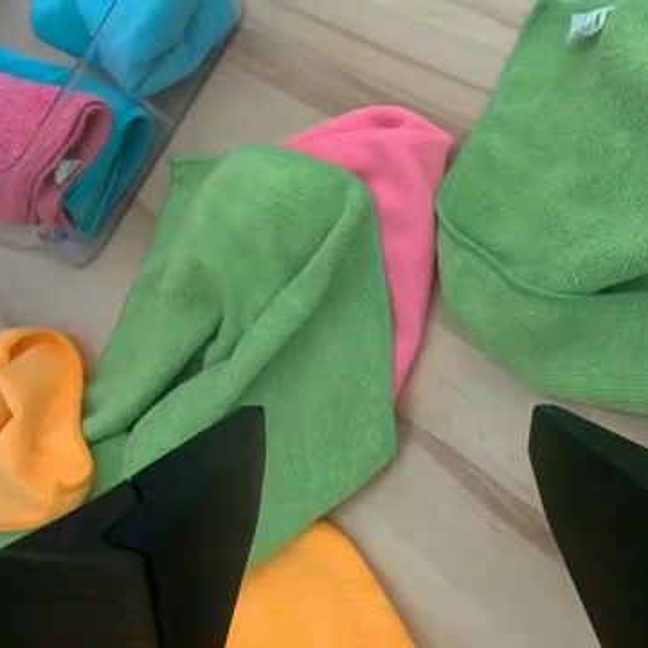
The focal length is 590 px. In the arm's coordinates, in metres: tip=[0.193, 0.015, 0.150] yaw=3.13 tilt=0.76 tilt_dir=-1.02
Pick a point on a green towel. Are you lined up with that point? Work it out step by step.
Green towel: at (254, 326)
Going straight down, the gripper lands at: (545, 458)
Gap right in the image ≈ -0.135 m
Gap up in the image ≈ 0.067 m
Image right, in the arm's axes = (cos(yaw), sin(yaw)) = (cos(3.13), sin(3.13)) = (-1.000, 0.012)
Image up, in the arm's axes = (-sin(yaw), cos(yaw)) = (-0.012, -1.000)
Move = gap right * image right + gap up * image up = -0.135 * (-1.000, 0.012) + 0.067 * (-0.012, -1.000) = (0.134, -0.069) m
New position = tip + move = (0.193, 0.015) + (0.134, -0.069) = (0.327, -0.054) m
Distance to move = sqrt(0.134^2 + (-0.069)^2) = 0.151 m
Lined up (within 0.02 m)? 0.151 >= 0.02, so no
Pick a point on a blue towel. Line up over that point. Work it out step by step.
Blue towel: at (98, 189)
Going straight down, the gripper lands at: (545, 458)
Gap right in the image ≈ -0.266 m
Gap up in the image ≈ 0.177 m
Image right, in the arm's axes = (cos(yaw), sin(yaw)) = (cos(3.13), sin(3.13)) = (-1.000, 0.012)
Image up, in the arm's axes = (-sin(yaw), cos(yaw)) = (-0.012, -1.000)
Move = gap right * image right + gap up * image up = -0.266 * (-1.000, 0.012) + 0.177 * (-0.012, -1.000) = (0.264, -0.180) m
New position = tip + move = (0.193, 0.015) + (0.264, -0.180) = (0.457, -0.165) m
Distance to move = sqrt(0.264^2 + (-0.180)^2) = 0.320 m
Lined up before the move (within 0.02 m)? 0.320 >= 0.02, so no
